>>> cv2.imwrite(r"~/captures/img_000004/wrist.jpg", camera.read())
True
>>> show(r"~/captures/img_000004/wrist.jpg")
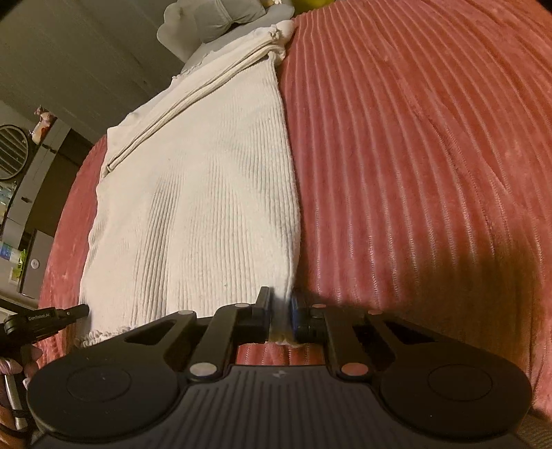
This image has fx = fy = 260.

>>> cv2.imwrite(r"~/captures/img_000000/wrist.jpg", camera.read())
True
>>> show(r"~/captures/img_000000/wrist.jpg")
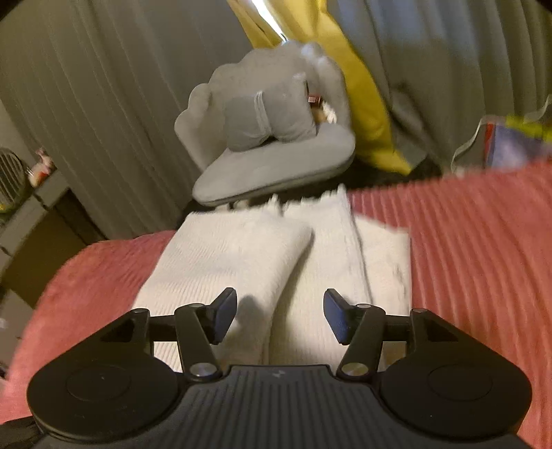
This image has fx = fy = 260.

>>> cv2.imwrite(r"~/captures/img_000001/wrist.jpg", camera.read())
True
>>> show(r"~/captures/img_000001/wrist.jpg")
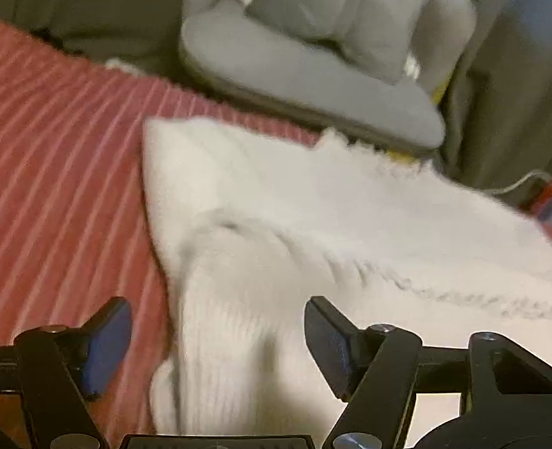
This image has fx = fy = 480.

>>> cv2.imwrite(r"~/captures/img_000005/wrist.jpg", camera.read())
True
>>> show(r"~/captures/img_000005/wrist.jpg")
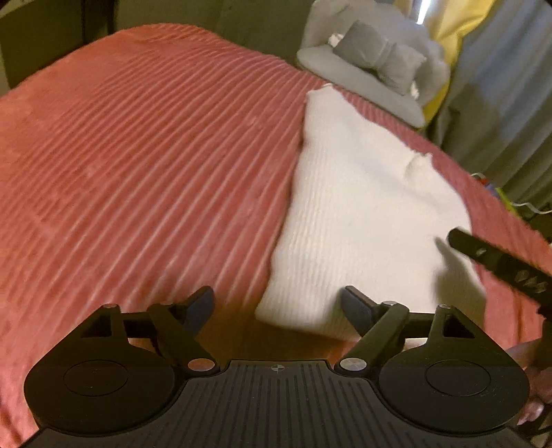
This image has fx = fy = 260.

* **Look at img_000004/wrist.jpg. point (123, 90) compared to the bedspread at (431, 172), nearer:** The bedspread at (431, 172).
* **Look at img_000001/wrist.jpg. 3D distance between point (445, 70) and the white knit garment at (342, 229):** 60.7 centimetres.
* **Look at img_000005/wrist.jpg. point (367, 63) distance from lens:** 66.5 centimetres.
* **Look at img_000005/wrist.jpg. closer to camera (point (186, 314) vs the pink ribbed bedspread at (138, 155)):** Point (186, 314).
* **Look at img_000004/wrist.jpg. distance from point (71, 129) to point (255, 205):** 195.0 centimetres.
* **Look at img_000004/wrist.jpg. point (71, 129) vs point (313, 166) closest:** Point (313, 166).
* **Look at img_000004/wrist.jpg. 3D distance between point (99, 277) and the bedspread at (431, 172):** 36.4 centimetres.
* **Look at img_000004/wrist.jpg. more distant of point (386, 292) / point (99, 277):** Point (99, 277).
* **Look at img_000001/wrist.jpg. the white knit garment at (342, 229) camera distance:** 31.8 centimetres.
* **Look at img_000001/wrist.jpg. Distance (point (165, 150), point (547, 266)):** 35.8 centimetres.
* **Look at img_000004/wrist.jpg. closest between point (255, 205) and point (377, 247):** Point (377, 247).
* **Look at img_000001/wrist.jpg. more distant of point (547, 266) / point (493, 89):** Point (493, 89).
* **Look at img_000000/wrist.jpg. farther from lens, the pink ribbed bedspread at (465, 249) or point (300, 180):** Point (300, 180).
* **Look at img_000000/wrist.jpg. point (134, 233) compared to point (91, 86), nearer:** Point (91, 86).
